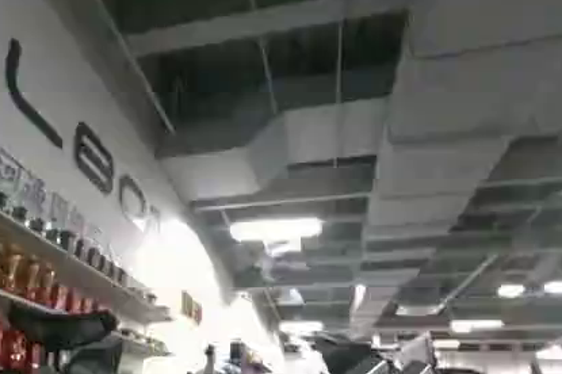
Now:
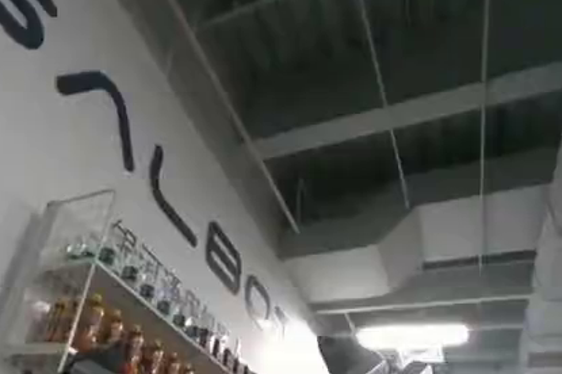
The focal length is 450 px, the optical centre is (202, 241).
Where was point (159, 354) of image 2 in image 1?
[16, 258]
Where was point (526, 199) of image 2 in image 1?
[379, 107]
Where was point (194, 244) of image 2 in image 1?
[60, 146]
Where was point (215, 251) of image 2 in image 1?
[85, 152]
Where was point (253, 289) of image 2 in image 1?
[127, 189]
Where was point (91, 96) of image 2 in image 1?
out of view
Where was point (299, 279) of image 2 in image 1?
[175, 178]
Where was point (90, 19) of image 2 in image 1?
out of view
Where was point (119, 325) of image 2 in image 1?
out of view
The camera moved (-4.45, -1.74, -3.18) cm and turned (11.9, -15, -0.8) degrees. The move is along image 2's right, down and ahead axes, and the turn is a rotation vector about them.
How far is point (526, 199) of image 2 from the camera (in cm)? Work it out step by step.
In image 1: (379, 107)
Lens distortion: small
Corrected for the turn = (379, 107) rotated by (-11.9, 15, 0.8) degrees = (525, 196)
Disparity in y = 196 - 199 = -3 px, too small to triangulate
Depth: about 223.6 cm
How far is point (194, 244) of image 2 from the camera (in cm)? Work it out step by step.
In image 1: (60, 146)
Lens distortion: small
Corrected for the turn = (60, 146) rotated by (-11.9, 15, 0.8) degrees = (185, 242)
Disparity in x = 185 - 194 = -9 px, too small to triangulate
Depth: about 186.8 cm
